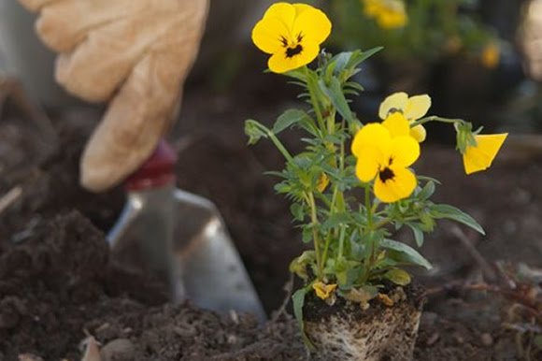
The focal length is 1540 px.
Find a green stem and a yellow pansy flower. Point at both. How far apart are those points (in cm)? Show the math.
Green stem: pixel (330, 230), depth ≈ 78.6 cm
Yellow pansy flower: pixel (387, 159), depth ≈ 71.3 cm
Offset across the image ≈ 4.2 cm
Depth offset = 78.6 - 71.3 = 7.3 cm
Total distance = √(offset across the image² + depth offset²) = √(4.2² + 7.3²) = 8.4 cm
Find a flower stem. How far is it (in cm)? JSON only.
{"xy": [315, 235], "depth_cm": 78.2}
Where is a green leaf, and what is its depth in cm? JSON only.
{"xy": [299, 314], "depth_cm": 77.7}
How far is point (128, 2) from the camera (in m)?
0.994
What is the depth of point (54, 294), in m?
0.927
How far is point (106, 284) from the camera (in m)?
0.964
